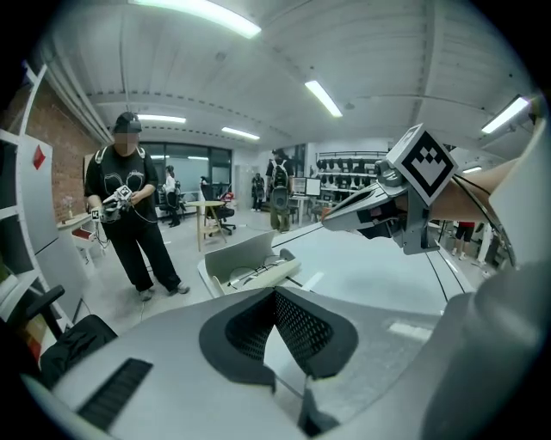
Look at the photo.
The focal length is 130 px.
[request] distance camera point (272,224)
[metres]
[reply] Depth: 3.062 metres.
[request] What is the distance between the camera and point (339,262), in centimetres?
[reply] 28.6 centimetres.
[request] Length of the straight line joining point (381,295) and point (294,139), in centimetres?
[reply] About 509.6 centimetres.
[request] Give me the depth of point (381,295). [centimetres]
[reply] Its depth is about 17.1 centimetres.
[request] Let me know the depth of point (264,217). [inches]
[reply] The depth is 159.6 inches.
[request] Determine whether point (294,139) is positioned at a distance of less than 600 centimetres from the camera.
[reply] yes
